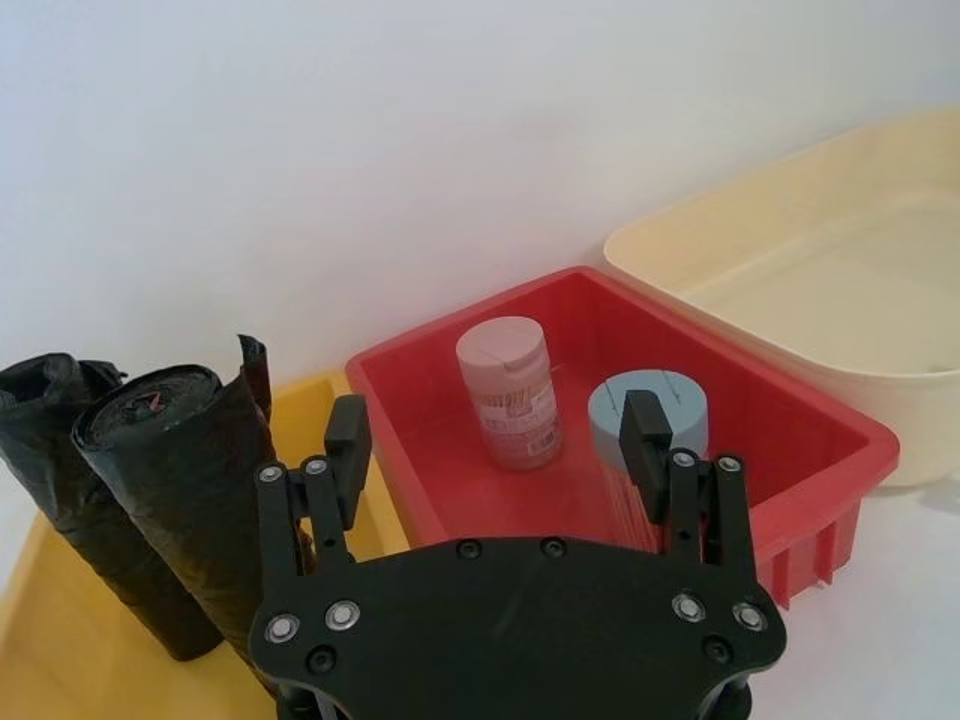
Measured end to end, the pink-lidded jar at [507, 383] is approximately 0.095 meters.
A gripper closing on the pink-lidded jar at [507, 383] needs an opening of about 0.048 meters.
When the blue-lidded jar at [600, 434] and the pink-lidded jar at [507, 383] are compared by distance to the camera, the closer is the blue-lidded jar.
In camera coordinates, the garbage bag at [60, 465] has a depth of 0.234 meters.
